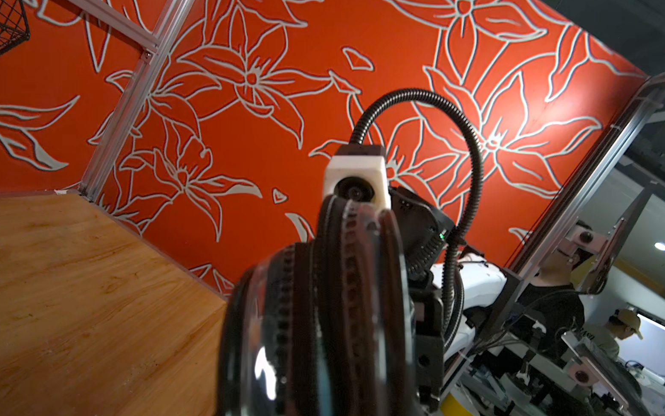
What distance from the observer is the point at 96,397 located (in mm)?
359

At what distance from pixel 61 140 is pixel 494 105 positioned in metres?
0.996

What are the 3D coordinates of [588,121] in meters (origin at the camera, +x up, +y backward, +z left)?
(0.185, -0.669, -0.585)

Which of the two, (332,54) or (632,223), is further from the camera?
(332,54)

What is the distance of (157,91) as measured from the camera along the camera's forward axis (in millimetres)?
736

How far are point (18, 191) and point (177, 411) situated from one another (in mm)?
557

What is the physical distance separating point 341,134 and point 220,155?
31.9 centimetres

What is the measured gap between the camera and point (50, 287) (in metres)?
0.446

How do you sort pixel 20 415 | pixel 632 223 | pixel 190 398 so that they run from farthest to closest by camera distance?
pixel 632 223
pixel 190 398
pixel 20 415

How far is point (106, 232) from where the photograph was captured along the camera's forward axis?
2.067 feet

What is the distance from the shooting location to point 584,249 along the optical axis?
0.655 metres

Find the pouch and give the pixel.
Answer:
[311, 333]

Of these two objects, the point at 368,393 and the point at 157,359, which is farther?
the point at 157,359

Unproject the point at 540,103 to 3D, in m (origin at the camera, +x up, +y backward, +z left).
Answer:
(0.228, -0.672, -0.481)

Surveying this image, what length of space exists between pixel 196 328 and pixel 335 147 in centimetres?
48.0

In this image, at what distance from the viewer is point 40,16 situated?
0.477 metres

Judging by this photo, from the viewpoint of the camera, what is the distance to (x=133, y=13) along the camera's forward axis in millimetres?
618

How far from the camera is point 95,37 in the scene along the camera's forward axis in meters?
0.575
